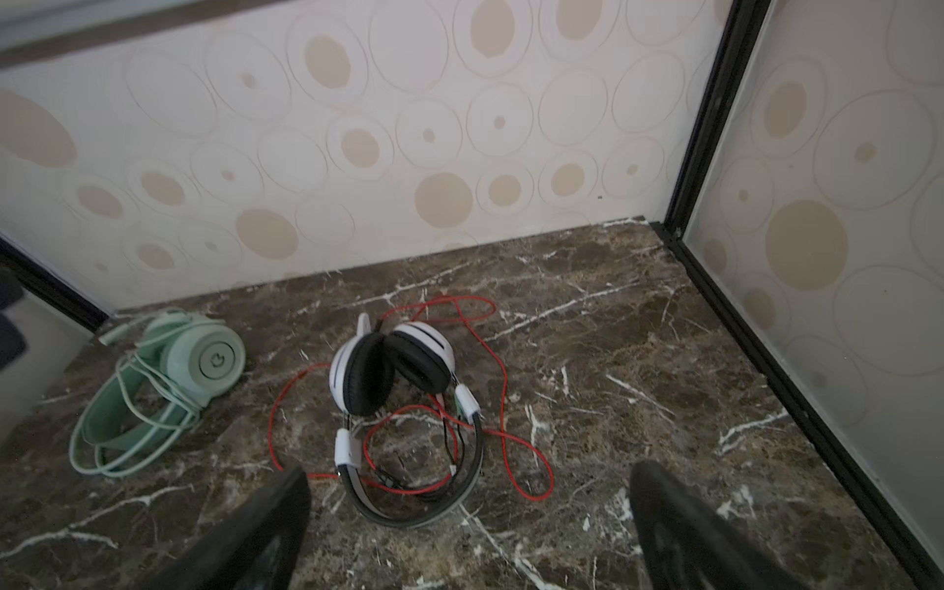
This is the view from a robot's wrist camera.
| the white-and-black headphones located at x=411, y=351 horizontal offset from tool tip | 7 cm to the left |
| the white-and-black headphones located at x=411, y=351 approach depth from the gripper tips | 26 cm |
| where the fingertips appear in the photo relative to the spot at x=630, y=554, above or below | above |
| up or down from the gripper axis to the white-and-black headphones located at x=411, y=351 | down |
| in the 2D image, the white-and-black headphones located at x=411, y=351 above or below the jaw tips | above |
